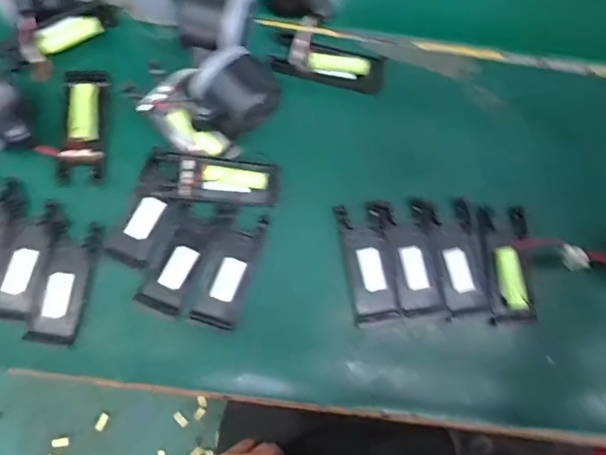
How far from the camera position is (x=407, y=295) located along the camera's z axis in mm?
438

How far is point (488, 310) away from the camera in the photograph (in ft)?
1.43

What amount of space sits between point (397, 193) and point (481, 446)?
0.23 meters

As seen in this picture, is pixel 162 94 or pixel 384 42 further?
pixel 384 42

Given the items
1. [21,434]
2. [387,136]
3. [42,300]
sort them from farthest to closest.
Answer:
[21,434]
[387,136]
[42,300]

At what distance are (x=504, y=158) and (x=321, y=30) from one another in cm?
21.4

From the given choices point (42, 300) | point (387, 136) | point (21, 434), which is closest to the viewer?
point (42, 300)

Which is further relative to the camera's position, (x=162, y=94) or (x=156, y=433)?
(x=156, y=433)

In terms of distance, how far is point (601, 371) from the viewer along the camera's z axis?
432mm

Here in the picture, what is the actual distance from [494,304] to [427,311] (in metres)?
0.06

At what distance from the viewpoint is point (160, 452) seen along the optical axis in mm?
1094

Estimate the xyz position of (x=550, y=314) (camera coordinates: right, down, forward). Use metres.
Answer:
(0.209, 0.074, 0.430)

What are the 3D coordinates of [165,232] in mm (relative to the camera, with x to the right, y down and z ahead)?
(-118, 4, 437)

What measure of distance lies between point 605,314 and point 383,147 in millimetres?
235

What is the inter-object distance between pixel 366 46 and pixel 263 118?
137mm

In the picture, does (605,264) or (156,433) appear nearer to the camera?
(605,264)

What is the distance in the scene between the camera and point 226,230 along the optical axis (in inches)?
17.26

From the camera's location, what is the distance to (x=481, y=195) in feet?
1.50

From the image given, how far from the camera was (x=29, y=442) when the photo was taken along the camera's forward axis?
3.516 ft

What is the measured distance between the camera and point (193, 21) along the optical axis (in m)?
0.43

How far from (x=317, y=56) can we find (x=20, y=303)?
0.33 metres

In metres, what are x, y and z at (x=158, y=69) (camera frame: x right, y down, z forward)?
(-0.124, -0.136, 0.438)

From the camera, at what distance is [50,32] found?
44.4 cm
